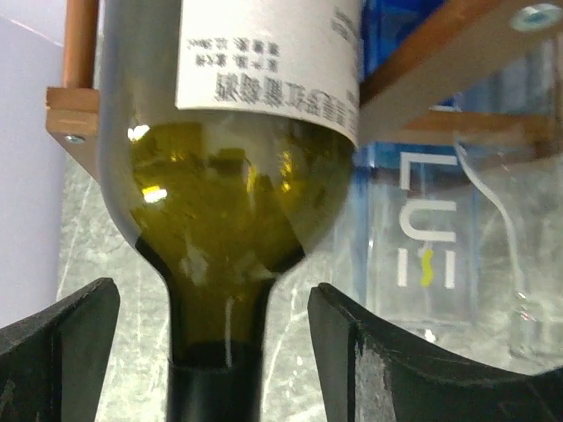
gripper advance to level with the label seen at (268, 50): 10 millimeters.
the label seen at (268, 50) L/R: Right.
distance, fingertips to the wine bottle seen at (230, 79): 77 millimeters.
